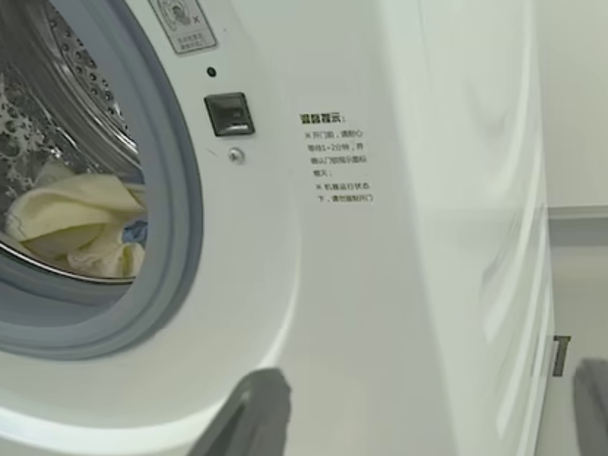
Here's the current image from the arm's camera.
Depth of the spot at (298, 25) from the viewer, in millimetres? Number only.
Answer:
322
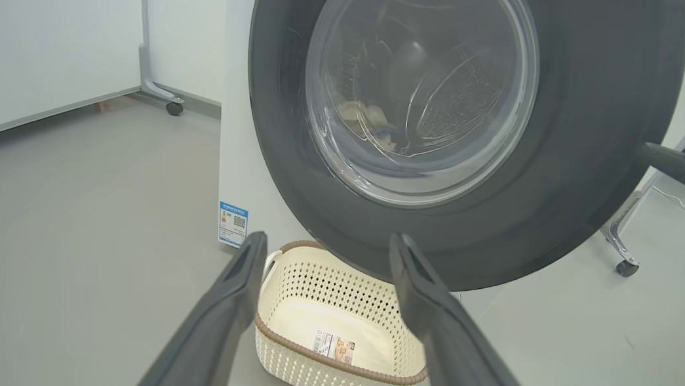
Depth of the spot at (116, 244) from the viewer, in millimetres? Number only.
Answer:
662
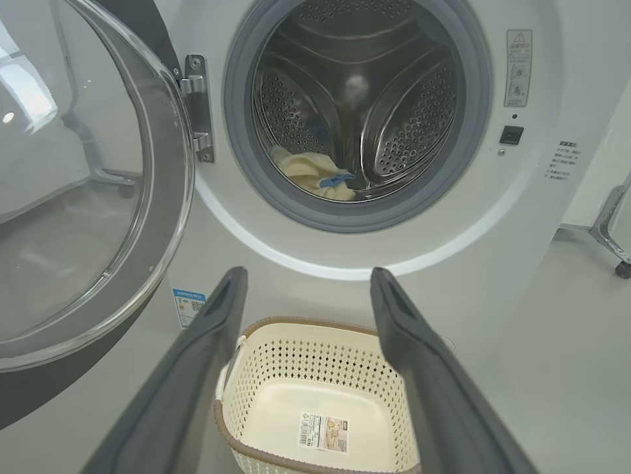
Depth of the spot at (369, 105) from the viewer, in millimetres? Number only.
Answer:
587
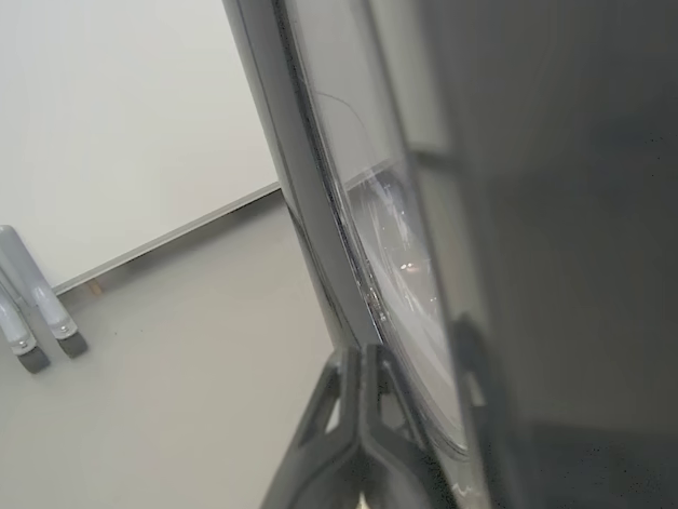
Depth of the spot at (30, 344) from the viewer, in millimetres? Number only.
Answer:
1006
